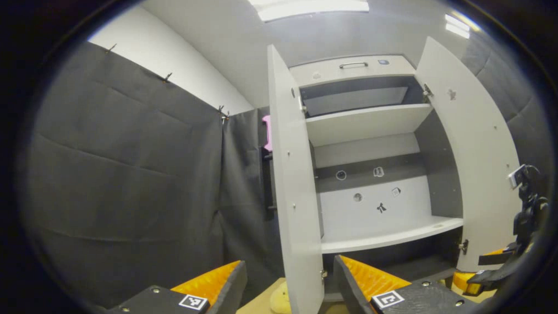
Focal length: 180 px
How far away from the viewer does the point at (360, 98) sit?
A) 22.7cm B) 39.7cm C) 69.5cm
C
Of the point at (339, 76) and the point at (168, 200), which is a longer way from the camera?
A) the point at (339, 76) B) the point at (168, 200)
B
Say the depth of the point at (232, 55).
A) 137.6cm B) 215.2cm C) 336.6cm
B
